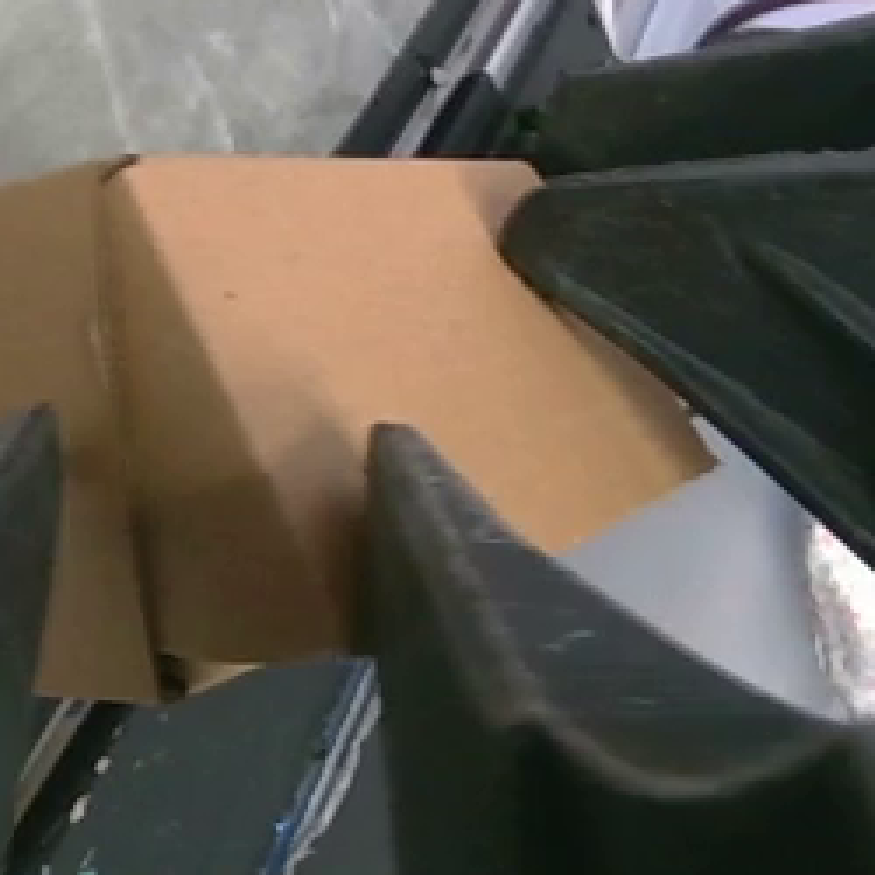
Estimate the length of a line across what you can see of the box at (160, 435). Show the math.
Actual span: about 5.6 cm
Edges: (97, 167), (216, 667)
Span in pixels = sqrt((216 - 97)^2 + (667 - 167)^2) = 514 px
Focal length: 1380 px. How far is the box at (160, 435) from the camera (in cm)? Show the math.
Depth = focal length * actual span / span in pixels = 1380 * 5.6 / 514 = 15.0 cm
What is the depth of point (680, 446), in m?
0.220
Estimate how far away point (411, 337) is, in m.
0.173
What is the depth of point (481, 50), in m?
0.456
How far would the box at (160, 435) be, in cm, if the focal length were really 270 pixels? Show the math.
Depth = focal length * actual span / span in pixels = 270 * 5.6 / 514 = 2.9 cm
